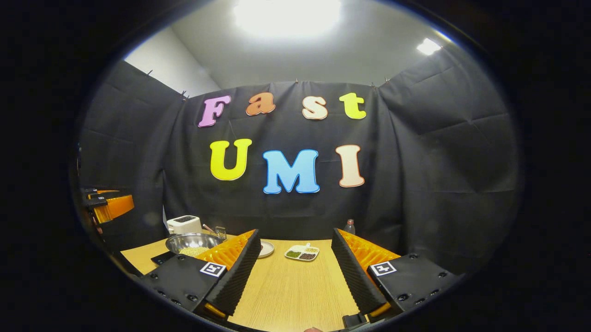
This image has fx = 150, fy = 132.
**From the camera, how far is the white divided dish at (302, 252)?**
Roughly 65.2 centimetres

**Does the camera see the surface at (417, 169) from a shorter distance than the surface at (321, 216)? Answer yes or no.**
Yes

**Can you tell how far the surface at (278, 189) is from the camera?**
Roughly 92.7 centimetres

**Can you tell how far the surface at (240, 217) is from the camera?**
Roughly 91.0 centimetres

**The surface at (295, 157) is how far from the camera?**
Roughly 96.3 centimetres

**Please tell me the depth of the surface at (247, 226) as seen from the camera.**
Roughly 90.0 centimetres

